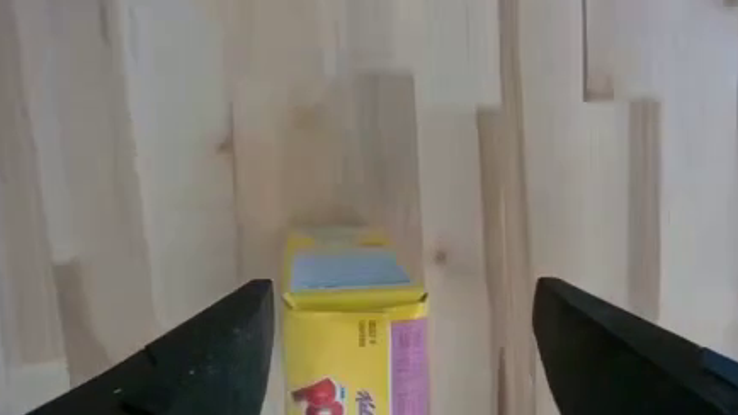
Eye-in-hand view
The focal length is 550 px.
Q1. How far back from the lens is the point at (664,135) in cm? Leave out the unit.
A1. 29.1

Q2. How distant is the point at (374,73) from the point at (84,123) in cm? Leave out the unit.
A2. 13.8

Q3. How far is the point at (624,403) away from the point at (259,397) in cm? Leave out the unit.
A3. 5.7

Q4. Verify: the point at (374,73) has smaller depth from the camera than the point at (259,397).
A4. No

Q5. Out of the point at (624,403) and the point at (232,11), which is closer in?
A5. point at (624,403)

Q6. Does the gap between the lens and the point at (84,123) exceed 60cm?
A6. No

